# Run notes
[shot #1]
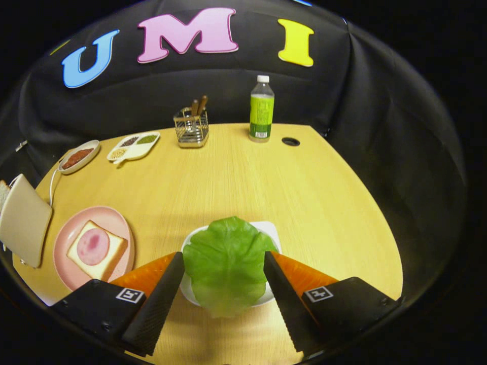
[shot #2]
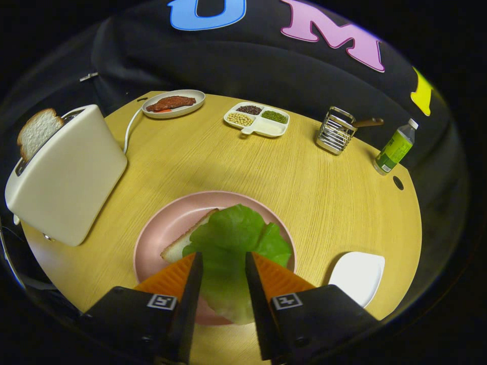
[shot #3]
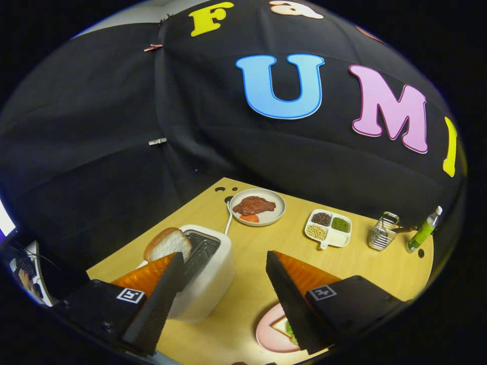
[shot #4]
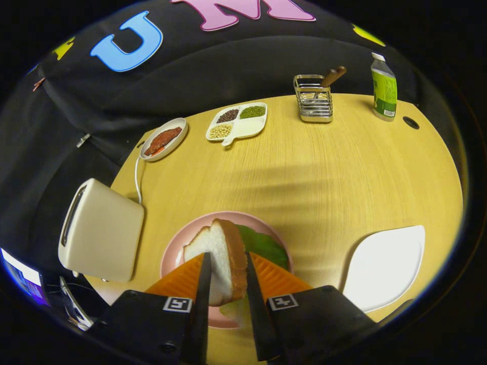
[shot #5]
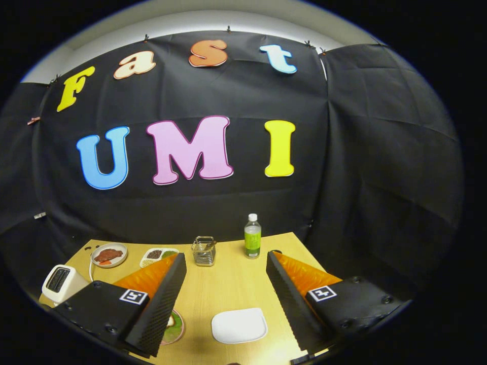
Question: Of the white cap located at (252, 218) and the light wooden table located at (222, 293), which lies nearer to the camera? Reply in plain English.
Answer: In this photo, of the white cap located at (252, 218) and the light wooden table located at (222, 293), the one closer to the camera is the light wooden table.

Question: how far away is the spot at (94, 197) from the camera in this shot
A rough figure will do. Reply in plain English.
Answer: From the viewpoint of this photo, the spot at (94, 197) is 624 mm away.

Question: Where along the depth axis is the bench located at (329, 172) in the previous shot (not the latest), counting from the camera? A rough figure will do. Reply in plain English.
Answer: Along the camera's viewing axis, the bench located at (329, 172) in the previous shot (not the latest) is 251 mm out.

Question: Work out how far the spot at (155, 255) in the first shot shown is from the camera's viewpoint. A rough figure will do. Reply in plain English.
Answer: Measured from the camera, the spot at (155, 255) in the first shot shown is 194 mm away.

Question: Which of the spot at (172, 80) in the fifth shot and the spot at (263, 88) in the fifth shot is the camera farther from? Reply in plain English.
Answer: Between the spot at (263, 88) in the fifth shot and the spot at (172, 80) in the fifth shot, the one that lies farther from the camera is the spot at (263, 88) in the fifth shot.

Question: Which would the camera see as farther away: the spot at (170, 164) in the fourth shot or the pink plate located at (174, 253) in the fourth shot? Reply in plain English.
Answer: Between the spot at (170, 164) in the fourth shot and the pink plate located at (174, 253) in the fourth shot, the more distant from the lens is the spot at (170, 164) in the fourth shot.

